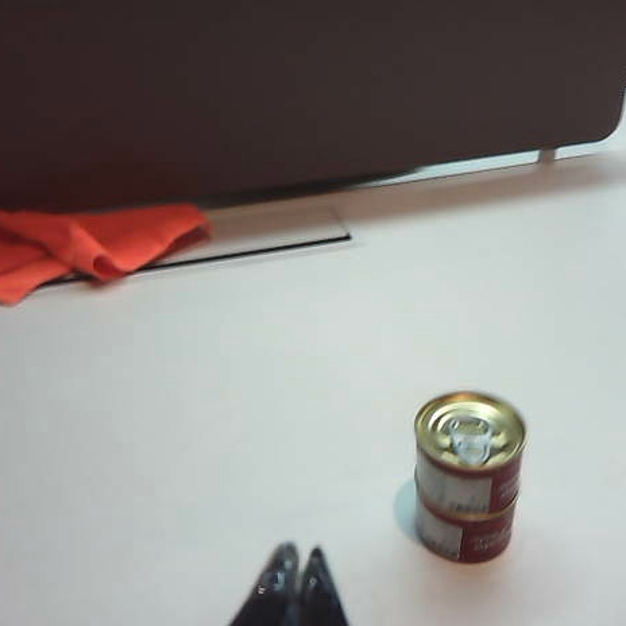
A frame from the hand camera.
you're the gripper. is the gold lid at column 467, row 431 less than 15 centimeters from your fingertips?
1: Yes
2: No
2
